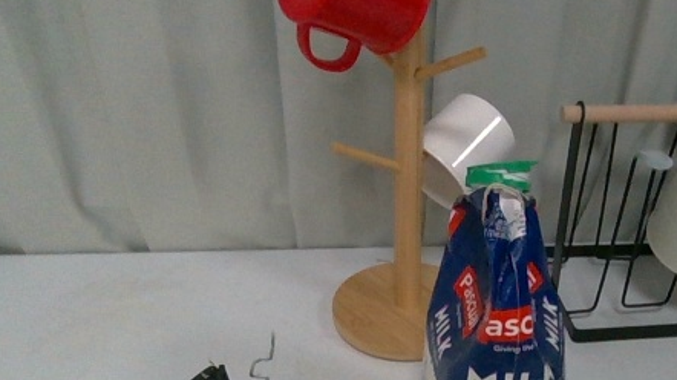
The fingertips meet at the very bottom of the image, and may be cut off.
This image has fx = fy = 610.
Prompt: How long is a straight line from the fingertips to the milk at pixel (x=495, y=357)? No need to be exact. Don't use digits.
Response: seventeen centimetres

